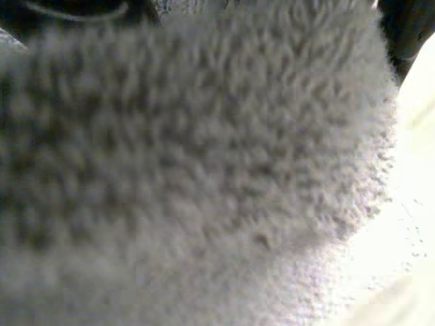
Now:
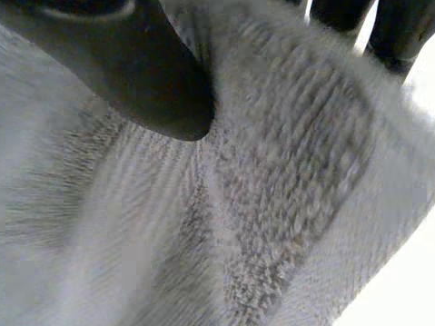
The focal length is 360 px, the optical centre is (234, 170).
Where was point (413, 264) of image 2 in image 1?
out of view
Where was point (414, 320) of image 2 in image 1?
out of view
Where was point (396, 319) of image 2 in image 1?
out of view
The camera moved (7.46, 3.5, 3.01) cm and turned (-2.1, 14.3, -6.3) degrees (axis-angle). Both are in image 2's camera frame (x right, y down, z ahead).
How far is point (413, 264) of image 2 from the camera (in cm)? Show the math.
Same point in image 1: out of view, so can't triangulate
Depth by eye ~ 46.0 cm
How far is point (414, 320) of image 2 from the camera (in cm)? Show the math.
Same point in image 1: out of view, so can't triangulate
Depth by eye ~ 44.9 cm
